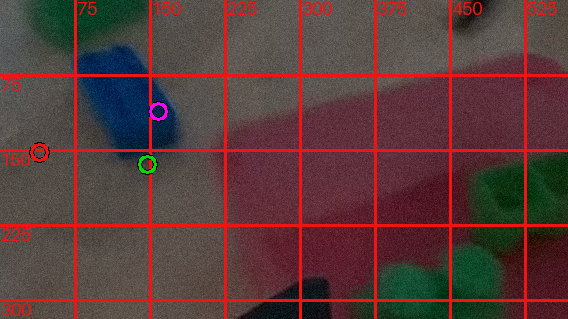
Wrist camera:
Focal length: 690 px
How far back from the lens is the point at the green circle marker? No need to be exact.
37 cm.
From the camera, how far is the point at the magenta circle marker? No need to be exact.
37 cm.
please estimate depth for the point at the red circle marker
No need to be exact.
38 cm.
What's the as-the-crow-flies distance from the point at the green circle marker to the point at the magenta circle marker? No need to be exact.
3 cm.
